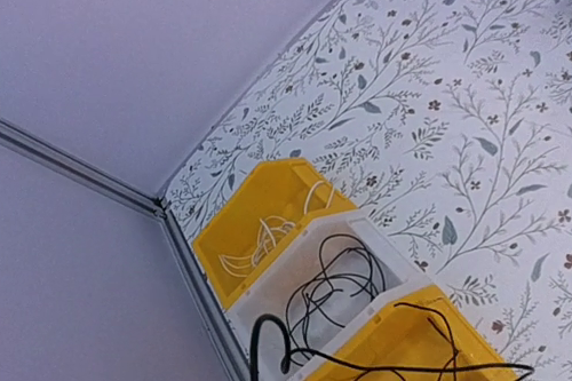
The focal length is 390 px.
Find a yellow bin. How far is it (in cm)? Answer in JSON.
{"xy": [281, 190], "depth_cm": 50.0}
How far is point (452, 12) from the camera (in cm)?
44.2
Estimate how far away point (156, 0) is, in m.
0.52
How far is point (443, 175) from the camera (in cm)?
39.5
